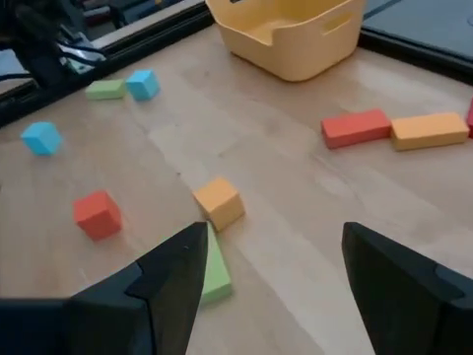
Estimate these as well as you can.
Q1. Moving your eyes downward from the top of the picture, which do you hit first: the orange cube @ (96,208) or the green block @ (103,89)?
A1. the green block

Q2. Sharing only one half of the picture, left or right, which half would mostly leave out the orange cube @ (96,208)?
A2. right

Q3. If a sensor reports each object's distance from the lens in meters, which reading would be lower, the green block @ (103,89) or the orange cube @ (96,208)?
A3. the orange cube

Q4. If you set aside whichever of the orange cube @ (96,208) and the green block @ (103,89) is farther from the camera, is the orange cube @ (96,208) what remains?
A4. yes

